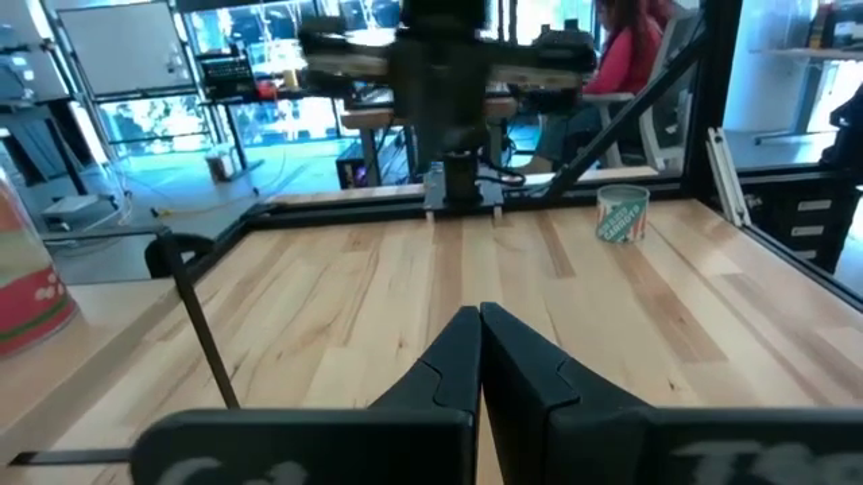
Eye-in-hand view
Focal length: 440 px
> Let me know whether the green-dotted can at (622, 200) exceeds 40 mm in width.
yes
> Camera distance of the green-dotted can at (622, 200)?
556 mm
